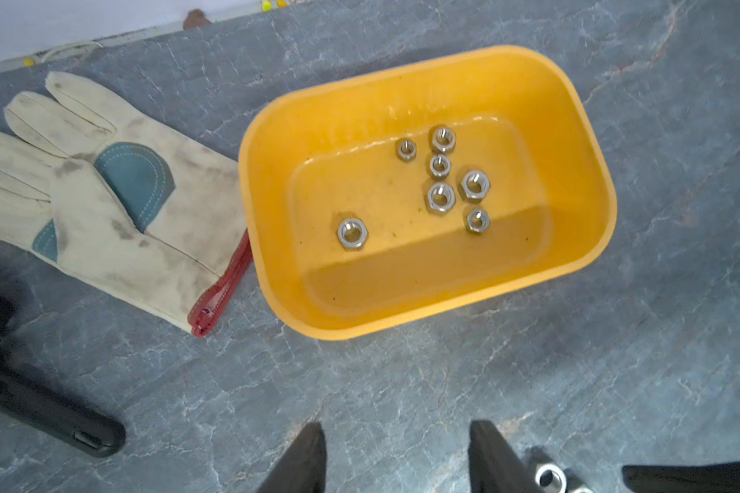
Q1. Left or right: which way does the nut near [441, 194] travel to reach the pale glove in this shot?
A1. left

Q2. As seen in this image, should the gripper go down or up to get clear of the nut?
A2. down

